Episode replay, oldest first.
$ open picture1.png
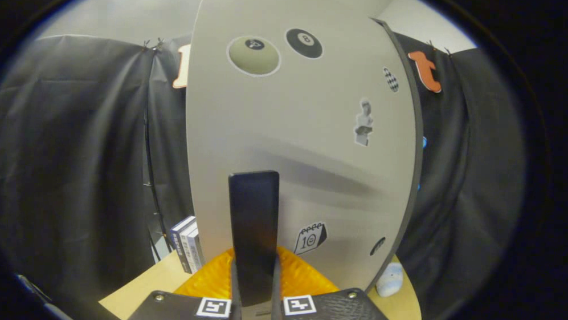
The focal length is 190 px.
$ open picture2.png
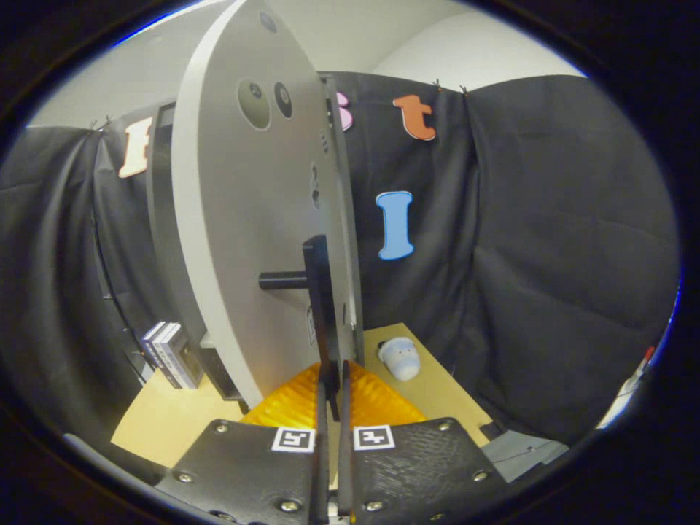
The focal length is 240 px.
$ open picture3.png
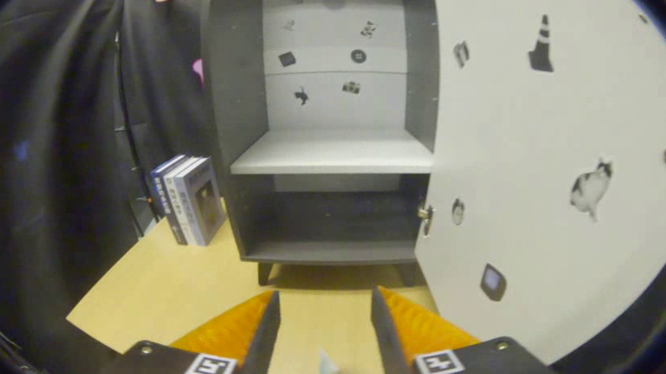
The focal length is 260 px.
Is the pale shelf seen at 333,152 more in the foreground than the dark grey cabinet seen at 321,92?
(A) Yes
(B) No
(A) Yes
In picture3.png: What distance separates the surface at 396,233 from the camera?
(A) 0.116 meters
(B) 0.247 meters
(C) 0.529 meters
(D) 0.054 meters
(C) 0.529 meters
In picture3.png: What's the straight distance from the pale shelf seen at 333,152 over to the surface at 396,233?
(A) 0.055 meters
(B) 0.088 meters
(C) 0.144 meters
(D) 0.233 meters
(D) 0.233 meters
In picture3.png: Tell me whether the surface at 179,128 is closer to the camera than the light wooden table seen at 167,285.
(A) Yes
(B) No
(B) No
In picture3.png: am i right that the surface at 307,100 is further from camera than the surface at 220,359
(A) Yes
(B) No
(A) Yes
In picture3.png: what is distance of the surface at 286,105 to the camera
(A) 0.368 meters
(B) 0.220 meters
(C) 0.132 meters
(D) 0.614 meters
(D) 0.614 meters
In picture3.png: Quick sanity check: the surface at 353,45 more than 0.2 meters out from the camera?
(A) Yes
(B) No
(A) Yes
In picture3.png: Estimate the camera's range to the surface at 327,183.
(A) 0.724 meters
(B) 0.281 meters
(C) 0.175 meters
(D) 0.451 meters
(A) 0.724 meters
